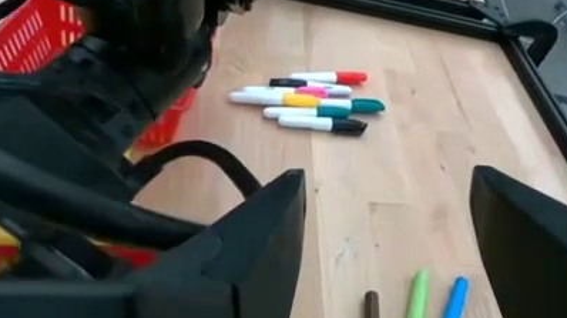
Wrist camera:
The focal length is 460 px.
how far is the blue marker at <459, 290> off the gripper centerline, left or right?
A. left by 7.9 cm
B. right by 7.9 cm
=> B
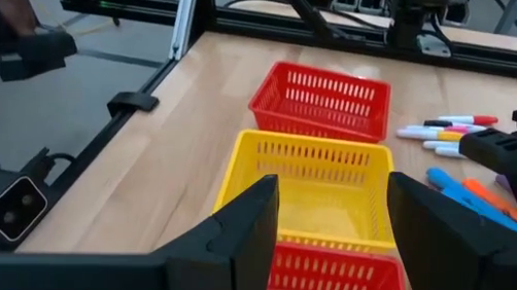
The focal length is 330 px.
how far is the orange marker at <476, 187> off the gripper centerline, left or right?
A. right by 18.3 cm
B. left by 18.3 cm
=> A
